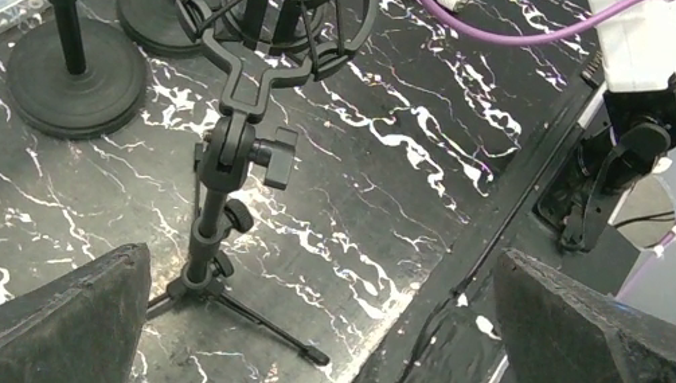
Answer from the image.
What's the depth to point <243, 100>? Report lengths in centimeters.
24 centimeters
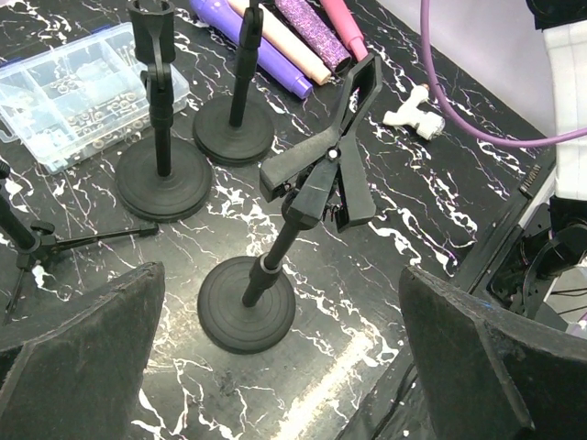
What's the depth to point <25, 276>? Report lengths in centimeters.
41 centimeters
